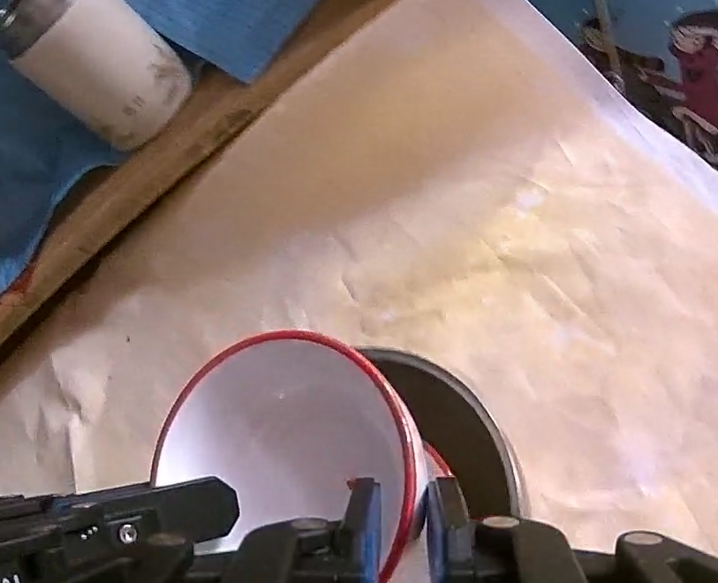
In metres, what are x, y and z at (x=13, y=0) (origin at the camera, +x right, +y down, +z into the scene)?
(-0.189, -0.160, 0.298)

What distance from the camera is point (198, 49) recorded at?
0.342 meters

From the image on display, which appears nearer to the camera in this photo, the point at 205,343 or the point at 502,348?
the point at 502,348

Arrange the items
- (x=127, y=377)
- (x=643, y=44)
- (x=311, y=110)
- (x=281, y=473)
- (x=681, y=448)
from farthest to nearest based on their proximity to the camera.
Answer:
1. (x=643, y=44)
2. (x=127, y=377)
3. (x=311, y=110)
4. (x=681, y=448)
5. (x=281, y=473)

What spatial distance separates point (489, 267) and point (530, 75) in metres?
0.095

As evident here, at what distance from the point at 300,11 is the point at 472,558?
303 millimetres

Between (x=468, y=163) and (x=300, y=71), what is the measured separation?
0.097m

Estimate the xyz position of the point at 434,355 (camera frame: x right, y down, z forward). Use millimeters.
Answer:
(31, 27, 273)

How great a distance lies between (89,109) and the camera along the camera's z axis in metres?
0.328

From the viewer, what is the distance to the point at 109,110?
0.330 meters

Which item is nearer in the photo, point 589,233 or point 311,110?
point 589,233

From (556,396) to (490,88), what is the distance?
0.148 meters

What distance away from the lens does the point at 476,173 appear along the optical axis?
310 mm

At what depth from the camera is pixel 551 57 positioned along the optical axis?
0.285 meters

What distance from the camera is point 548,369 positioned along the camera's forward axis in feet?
0.798

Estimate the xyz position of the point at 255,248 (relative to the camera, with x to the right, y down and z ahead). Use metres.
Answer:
(-0.056, -0.024, 0.358)

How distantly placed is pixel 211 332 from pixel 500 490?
0.208 metres

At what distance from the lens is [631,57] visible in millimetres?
488

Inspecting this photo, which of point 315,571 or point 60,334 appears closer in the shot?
point 315,571

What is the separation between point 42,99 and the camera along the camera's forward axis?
35.9 cm

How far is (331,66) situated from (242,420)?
0.194m

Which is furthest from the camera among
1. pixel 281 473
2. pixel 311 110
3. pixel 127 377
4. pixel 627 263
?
pixel 127 377

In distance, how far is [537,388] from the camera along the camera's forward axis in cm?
24.2
